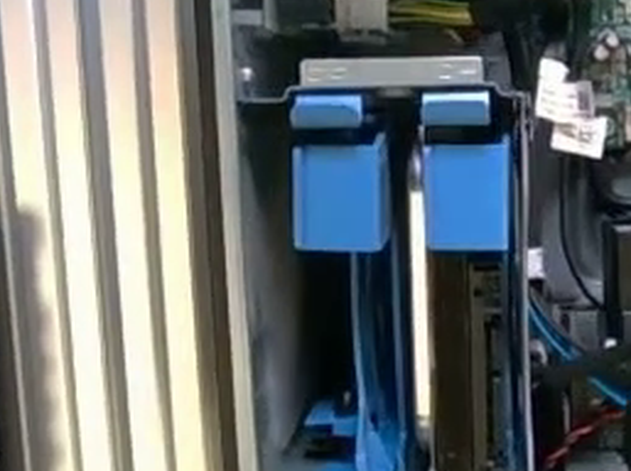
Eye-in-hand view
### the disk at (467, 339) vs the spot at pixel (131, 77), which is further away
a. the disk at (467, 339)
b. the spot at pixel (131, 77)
b

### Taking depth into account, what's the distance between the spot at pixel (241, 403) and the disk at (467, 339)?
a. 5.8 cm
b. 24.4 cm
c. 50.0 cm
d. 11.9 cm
a

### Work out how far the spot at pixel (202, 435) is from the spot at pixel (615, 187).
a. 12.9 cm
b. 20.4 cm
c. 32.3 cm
b

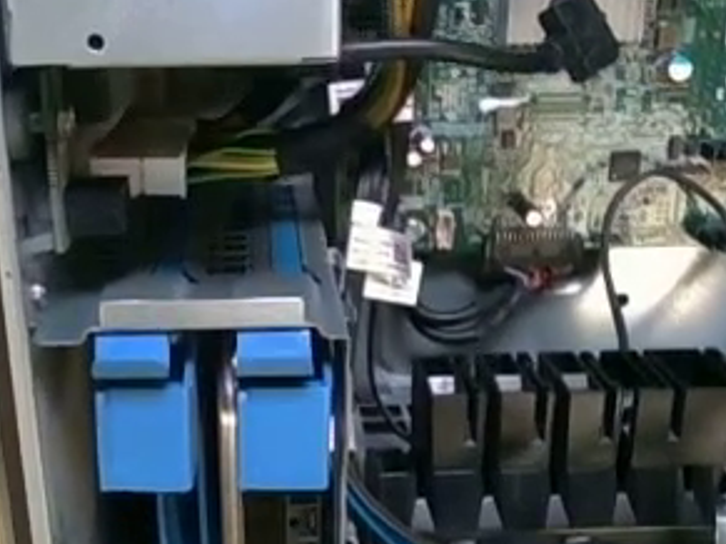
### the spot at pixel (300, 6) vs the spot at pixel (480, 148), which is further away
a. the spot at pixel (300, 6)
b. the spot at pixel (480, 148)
b

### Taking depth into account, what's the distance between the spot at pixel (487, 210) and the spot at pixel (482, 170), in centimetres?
1.5 cm

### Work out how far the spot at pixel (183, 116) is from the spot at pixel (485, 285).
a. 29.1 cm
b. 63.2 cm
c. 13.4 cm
c

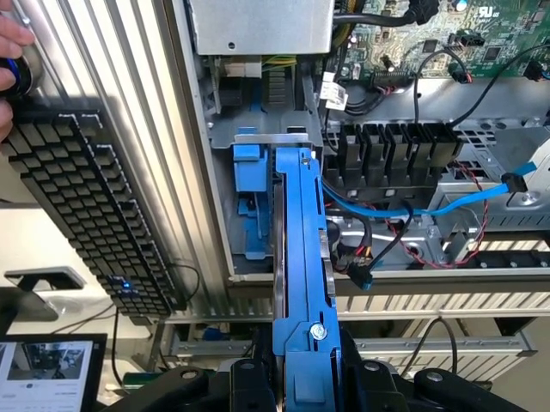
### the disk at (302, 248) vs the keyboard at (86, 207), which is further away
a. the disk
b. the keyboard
b

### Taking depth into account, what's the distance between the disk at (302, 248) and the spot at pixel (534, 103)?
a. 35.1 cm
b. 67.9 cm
a

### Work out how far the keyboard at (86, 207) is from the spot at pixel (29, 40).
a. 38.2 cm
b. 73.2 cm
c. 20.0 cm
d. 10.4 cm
c

